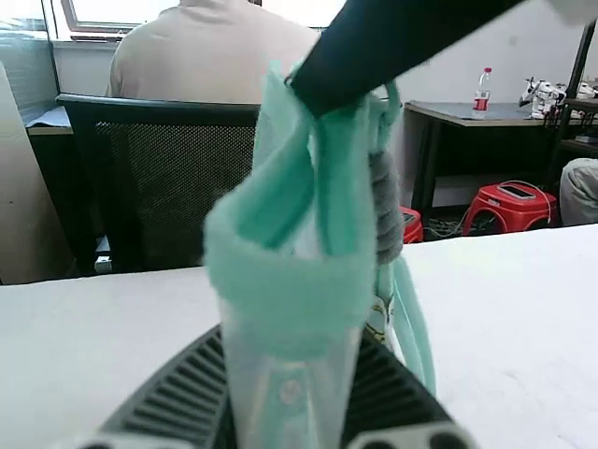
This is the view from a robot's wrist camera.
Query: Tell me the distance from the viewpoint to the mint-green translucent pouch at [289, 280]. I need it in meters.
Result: The mint-green translucent pouch at [289, 280] sits about 0.107 meters away.
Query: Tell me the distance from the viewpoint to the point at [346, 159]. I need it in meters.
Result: The point at [346, 159] sits about 0.123 meters away.
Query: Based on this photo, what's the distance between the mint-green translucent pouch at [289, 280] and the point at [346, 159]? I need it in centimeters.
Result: roughly 4.0 centimeters
